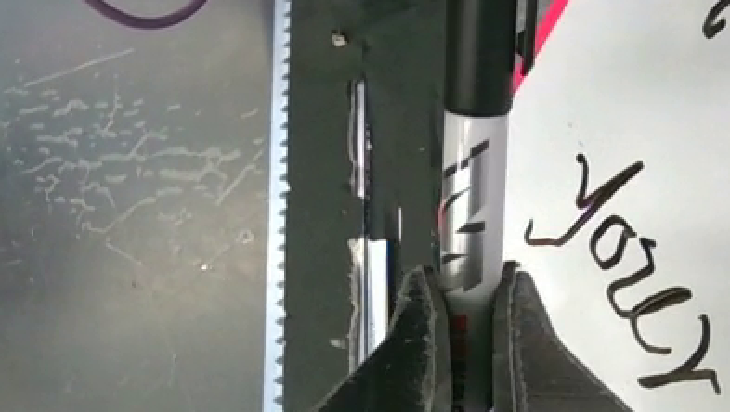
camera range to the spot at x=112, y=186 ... 56.9cm.
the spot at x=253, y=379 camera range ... 47.6cm.
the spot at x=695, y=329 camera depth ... 26.3cm.
